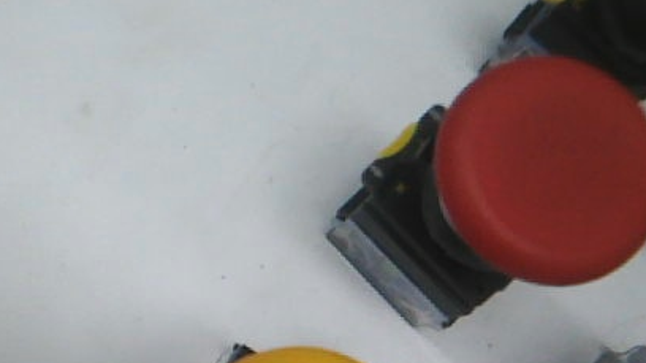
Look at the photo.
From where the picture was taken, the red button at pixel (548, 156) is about 126 millimeters away.
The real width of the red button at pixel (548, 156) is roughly 38 millimeters.
